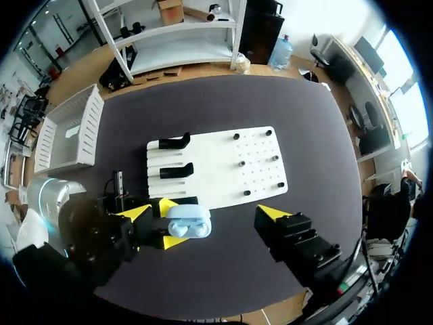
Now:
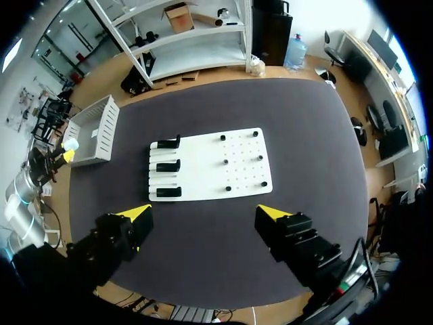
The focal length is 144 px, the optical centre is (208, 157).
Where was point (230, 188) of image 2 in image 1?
[249, 192]
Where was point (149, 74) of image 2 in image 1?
[130, 68]
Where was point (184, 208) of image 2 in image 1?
hidden
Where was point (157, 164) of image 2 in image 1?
[161, 169]
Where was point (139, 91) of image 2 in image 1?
[118, 86]
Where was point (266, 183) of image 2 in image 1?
[283, 184]
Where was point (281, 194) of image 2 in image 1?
[294, 194]
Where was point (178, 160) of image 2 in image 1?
[189, 164]
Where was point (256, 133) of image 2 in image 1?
[269, 131]
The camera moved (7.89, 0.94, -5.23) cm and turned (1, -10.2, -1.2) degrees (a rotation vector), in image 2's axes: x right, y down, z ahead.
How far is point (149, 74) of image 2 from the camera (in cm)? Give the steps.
Match in image 1: (130, 68)
Lens distortion: too large to triangulate
Estimated depth ≈ 136.9 cm
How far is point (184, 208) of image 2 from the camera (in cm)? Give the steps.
Match in image 1: hidden, so can't triangulate
Estimated depth ≈ 32.0 cm
